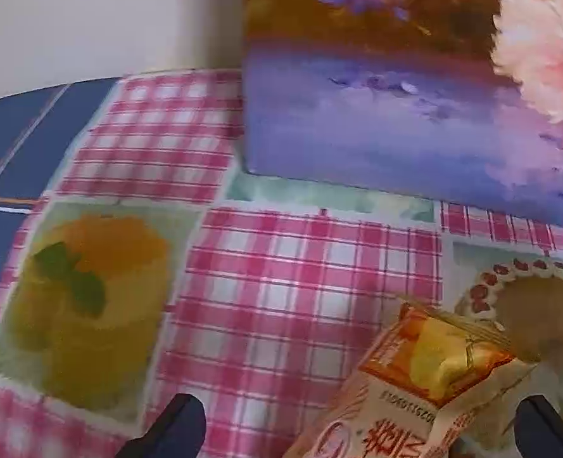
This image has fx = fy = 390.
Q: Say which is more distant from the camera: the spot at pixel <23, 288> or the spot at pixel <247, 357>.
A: the spot at pixel <23, 288>
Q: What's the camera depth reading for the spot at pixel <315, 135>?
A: approx. 0.196 meters
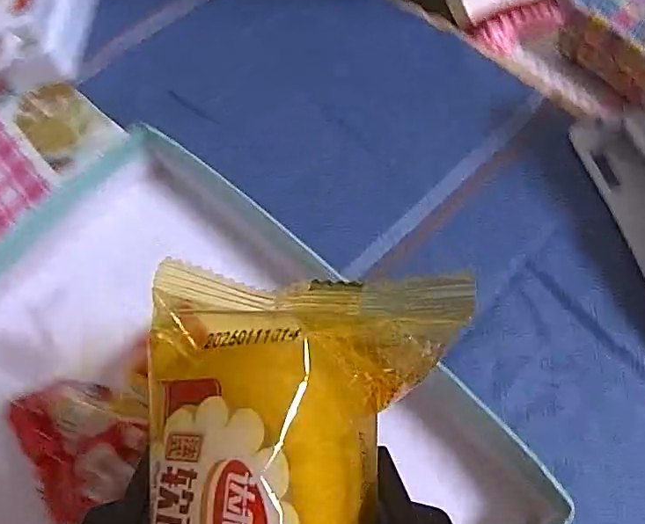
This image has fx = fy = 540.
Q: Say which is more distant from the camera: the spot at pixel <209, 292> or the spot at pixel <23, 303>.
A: the spot at pixel <23, 303>
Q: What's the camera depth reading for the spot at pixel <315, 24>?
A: approx. 0.304 meters
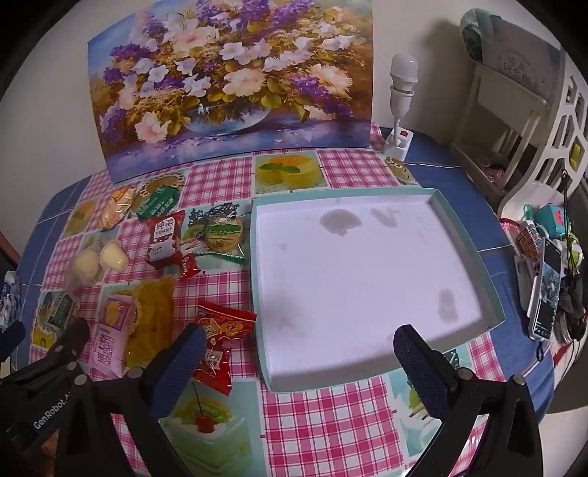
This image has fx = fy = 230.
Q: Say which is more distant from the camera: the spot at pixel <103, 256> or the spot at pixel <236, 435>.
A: the spot at pixel <103, 256>
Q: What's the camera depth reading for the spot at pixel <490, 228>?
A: approx. 0.305 meters
